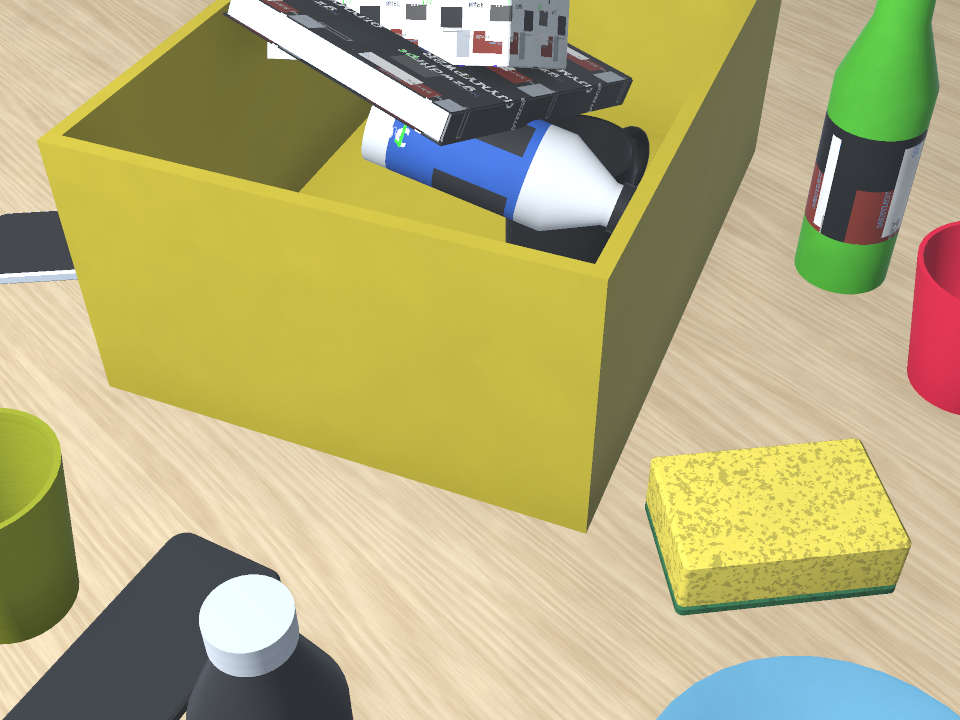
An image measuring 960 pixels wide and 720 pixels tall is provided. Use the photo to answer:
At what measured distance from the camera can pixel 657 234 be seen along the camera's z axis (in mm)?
596

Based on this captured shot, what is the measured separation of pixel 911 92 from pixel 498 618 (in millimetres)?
377

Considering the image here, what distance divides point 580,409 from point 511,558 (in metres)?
0.10

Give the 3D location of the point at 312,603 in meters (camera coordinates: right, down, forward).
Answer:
(-0.084, 0.122, 0.593)

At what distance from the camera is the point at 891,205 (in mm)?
727

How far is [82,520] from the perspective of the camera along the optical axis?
63.3cm

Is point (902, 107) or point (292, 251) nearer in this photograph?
point (292, 251)

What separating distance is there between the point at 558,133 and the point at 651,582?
25.4 centimetres

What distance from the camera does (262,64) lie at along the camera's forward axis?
76.4 cm

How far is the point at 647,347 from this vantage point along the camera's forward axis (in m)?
0.66

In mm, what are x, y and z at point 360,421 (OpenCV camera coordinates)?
(-64, 33, 639)

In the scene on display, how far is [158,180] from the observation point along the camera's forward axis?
580mm

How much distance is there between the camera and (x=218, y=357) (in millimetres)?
651

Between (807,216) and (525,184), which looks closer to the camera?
(525,184)

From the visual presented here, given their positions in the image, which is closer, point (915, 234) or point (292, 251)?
point (292, 251)

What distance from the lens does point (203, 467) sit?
66.1 centimetres

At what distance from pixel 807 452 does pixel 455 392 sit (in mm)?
185

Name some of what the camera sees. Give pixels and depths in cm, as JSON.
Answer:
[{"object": "sponge", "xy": [773, 526], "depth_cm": 57.8}, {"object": "book", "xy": [425, 76], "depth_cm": 62.1}]
